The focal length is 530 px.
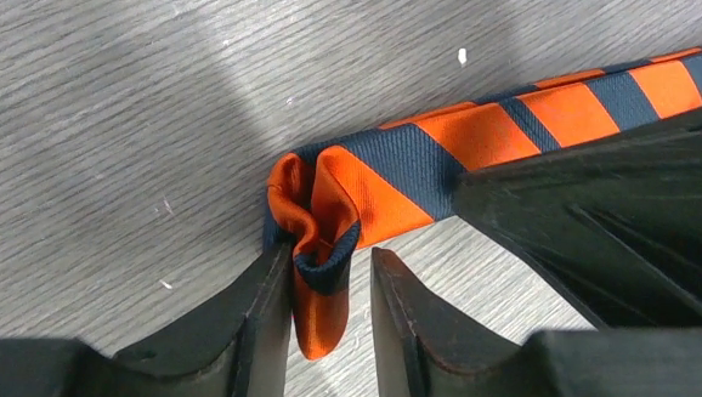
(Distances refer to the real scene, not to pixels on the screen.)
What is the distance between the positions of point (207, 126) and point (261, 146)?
16 millimetres

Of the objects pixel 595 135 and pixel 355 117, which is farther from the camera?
pixel 595 135

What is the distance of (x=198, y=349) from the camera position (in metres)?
0.076

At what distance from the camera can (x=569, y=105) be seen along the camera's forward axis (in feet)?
0.605

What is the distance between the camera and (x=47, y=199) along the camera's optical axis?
0.123m

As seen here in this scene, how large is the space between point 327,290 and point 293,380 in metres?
0.056

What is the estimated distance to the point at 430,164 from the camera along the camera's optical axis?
0.526 feet

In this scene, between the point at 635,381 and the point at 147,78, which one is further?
the point at 147,78

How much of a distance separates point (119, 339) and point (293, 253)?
0.054 meters

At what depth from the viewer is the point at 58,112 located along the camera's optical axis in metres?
0.118

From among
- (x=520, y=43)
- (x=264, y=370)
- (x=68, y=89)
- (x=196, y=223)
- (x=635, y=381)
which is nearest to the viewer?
(x=635, y=381)

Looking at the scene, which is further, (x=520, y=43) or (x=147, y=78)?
(x=520, y=43)

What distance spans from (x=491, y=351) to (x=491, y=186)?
8.0cm

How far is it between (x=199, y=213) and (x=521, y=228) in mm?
89

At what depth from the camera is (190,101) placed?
132mm

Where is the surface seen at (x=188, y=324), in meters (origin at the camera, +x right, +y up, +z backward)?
(-0.027, -0.021, -0.088)

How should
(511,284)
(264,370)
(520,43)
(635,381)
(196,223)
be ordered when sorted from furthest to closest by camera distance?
(511,284), (520,43), (196,223), (264,370), (635,381)

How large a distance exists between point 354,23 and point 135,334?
106 millimetres

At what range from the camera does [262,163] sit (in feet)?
0.482

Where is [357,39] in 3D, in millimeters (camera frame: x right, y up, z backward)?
(2, 46, -150)

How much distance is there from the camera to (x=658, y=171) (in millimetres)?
114

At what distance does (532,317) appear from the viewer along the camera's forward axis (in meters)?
0.229

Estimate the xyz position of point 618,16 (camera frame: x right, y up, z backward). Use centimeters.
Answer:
(10.2, 7.0, -20.0)
